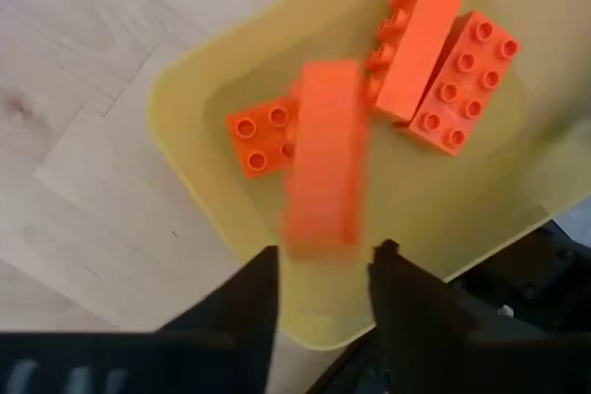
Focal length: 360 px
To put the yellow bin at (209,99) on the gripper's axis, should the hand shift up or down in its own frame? up
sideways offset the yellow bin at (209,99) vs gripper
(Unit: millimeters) 52 millimeters left
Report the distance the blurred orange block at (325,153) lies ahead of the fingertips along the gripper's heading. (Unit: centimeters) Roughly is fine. 3 centimeters
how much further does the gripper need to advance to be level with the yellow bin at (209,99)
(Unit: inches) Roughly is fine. 4 inches
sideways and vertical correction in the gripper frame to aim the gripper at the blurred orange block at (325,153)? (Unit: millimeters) 3 millimeters right, then 26 millimeters up
